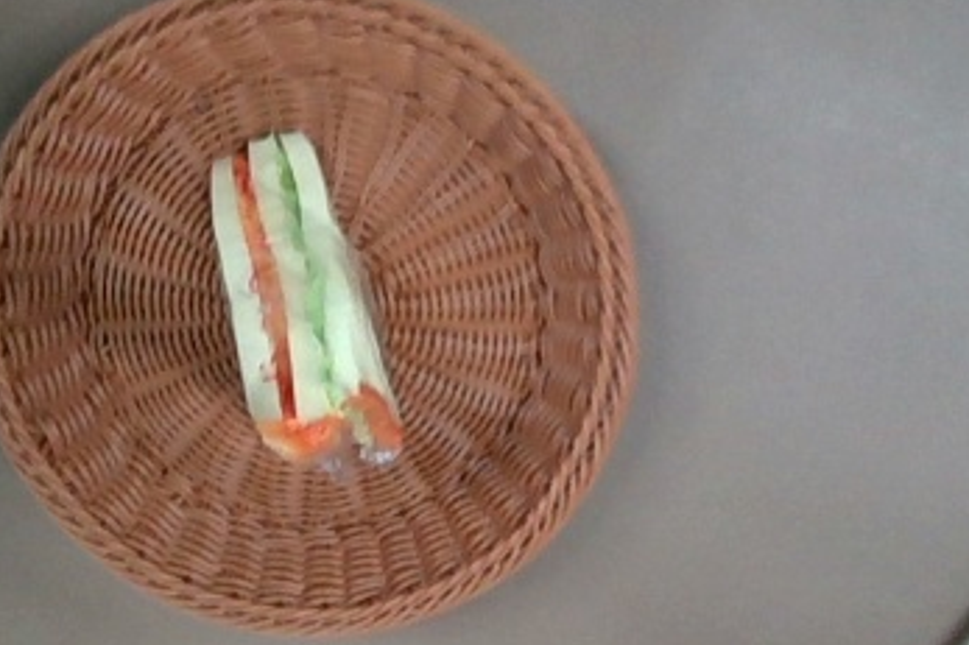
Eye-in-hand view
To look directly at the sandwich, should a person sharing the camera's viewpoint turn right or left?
left

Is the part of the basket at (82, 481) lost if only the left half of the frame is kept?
no

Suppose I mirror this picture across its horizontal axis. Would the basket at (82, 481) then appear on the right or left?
left

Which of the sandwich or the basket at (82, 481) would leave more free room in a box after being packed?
the sandwich

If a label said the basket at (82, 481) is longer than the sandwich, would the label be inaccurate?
no

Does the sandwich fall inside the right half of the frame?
no

